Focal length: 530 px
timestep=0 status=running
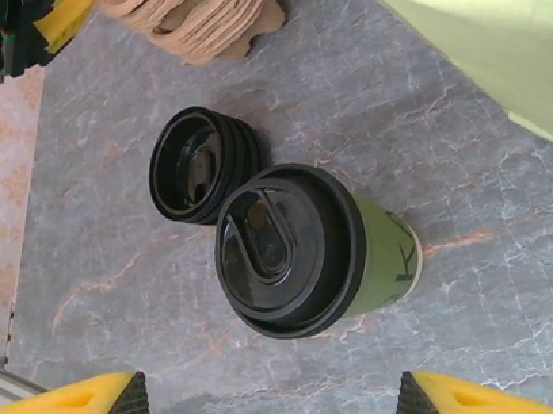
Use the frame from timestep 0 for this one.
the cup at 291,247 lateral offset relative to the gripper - Right by 1.0 cm.
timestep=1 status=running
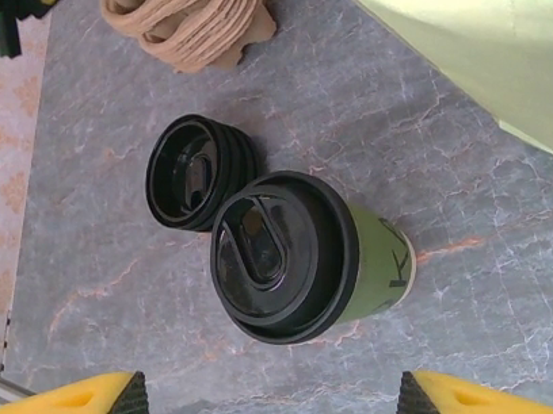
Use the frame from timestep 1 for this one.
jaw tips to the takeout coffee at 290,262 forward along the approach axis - 14.8 cm.
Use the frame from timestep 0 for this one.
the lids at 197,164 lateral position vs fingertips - Left by 5.8 cm.
